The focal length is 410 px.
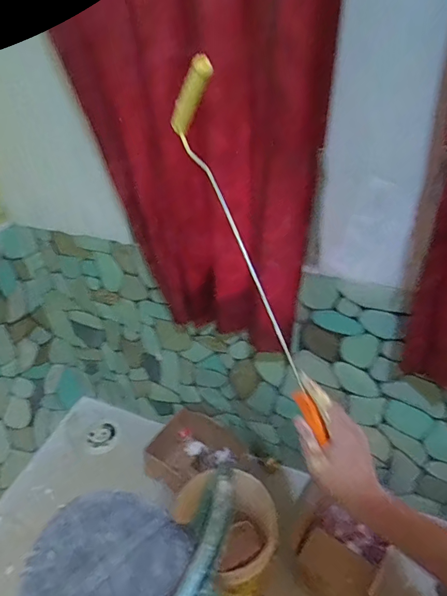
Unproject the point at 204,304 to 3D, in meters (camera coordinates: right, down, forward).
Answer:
(-0.059, 0.021, 1.258)

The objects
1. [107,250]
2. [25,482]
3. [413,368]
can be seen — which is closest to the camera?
[413,368]

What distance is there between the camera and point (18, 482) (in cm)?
170.9

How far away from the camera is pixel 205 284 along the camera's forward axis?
1204 mm

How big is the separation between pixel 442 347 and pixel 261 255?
543mm

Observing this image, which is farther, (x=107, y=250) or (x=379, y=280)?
(x=107, y=250)

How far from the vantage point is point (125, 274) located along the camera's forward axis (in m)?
1.406

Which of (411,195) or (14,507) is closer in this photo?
(411,195)

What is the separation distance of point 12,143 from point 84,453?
51.24 inches

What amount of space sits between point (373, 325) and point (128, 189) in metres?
0.753

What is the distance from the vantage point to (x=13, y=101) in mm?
1219

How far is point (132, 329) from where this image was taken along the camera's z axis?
1599mm

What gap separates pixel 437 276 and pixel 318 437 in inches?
22.42

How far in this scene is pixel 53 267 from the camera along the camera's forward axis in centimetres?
155.0

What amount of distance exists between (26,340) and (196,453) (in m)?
0.848

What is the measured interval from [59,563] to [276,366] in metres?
0.796

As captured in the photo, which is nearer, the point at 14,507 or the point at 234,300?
the point at 234,300

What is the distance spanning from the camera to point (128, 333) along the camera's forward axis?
1.618 meters

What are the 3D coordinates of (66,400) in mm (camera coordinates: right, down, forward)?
(-749, 490, 1957)

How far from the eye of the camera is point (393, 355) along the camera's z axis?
1.177 m

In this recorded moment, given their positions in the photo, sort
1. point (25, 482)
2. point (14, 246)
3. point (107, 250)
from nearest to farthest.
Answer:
point (107, 250)
point (14, 246)
point (25, 482)

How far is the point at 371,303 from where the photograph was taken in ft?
3.653

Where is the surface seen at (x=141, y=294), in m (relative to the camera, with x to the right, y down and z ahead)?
(-0.289, -0.014, 1.448)
